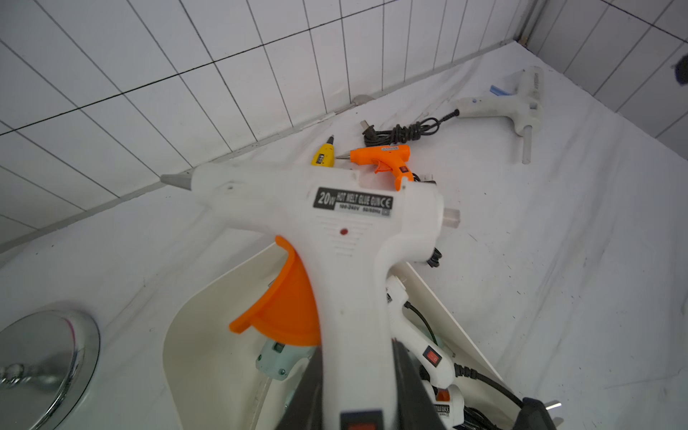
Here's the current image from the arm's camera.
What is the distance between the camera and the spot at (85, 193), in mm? 378 mm
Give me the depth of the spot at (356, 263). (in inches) 3.3 in
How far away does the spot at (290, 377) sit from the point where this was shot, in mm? 280 mm
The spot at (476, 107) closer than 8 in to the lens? no
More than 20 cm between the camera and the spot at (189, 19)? yes
